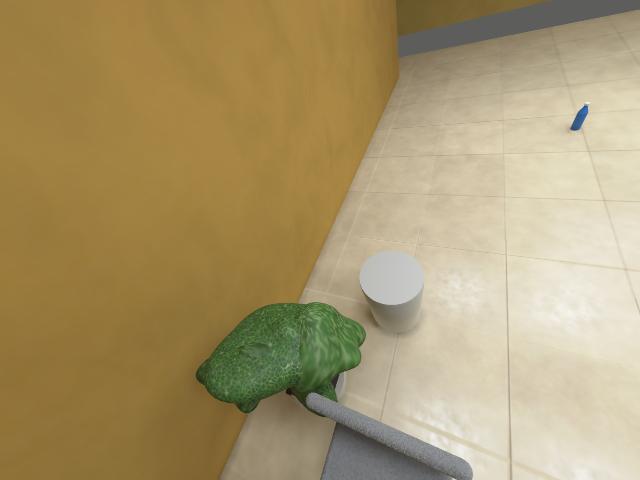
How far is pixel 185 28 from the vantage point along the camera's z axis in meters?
0.981

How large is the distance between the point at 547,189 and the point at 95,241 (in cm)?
286.7

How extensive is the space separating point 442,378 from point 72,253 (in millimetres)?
1789

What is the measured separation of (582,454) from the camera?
3.704 ft

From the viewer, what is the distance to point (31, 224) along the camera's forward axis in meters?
0.680

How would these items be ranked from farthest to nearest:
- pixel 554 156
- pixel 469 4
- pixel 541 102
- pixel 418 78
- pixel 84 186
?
1. pixel 469 4
2. pixel 418 78
3. pixel 541 102
4. pixel 554 156
5. pixel 84 186

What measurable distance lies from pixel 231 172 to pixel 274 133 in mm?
436

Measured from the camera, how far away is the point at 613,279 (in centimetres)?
150.9

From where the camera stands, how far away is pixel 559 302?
1516mm

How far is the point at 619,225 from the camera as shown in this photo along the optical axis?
5.547ft

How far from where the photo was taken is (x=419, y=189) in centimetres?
243.1

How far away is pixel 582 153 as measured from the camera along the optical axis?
84.25 inches

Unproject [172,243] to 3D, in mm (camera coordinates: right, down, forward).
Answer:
(-612, 15, 1039)

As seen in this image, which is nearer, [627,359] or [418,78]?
[627,359]

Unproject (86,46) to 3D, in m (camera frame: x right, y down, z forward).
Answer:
(-0.686, -0.569, 0.735)

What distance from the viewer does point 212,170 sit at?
116.8cm

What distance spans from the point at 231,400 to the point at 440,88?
4.268 m

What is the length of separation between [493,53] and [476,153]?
244.4 cm

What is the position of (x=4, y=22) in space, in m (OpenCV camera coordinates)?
(-0.759, -0.523, 0.602)

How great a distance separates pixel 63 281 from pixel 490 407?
75.39 inches

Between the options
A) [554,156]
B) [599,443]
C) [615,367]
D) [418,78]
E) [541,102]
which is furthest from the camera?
[418,78]

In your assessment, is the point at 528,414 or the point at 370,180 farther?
the point at 370,180

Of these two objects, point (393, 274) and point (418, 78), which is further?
point (418, 78)
